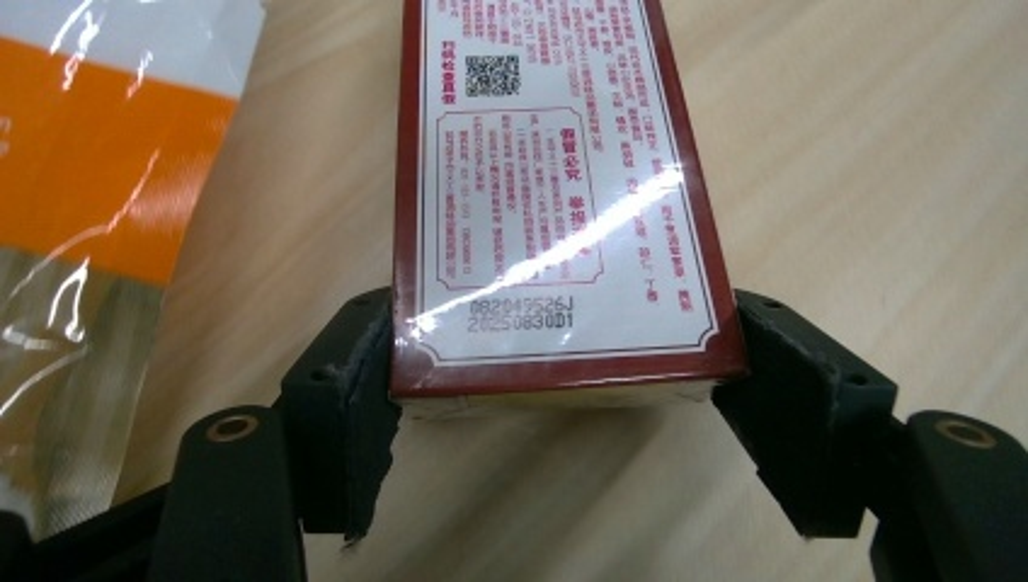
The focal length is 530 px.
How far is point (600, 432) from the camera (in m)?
0.120
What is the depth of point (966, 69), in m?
0.148
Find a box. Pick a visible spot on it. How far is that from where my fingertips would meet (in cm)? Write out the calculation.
Where the fingertips would meet: at (558, 326), depth ≈ 11.4 cm
Box: at (566, 304), depth ≈ 8.2 cm
Forward = object depth − fingertip depth = 8.2 − 11.4 = -3.2 cm
Right of the fingertips ≈ -0.1 cm
Down from the fingertips ≈ -0.5 cm
Straight-line distance = √(forward² + right² + down²) = √((-3.2)² + (-0.1)² + (-0.5)²) = 3.2 cm
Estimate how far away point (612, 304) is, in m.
0.082
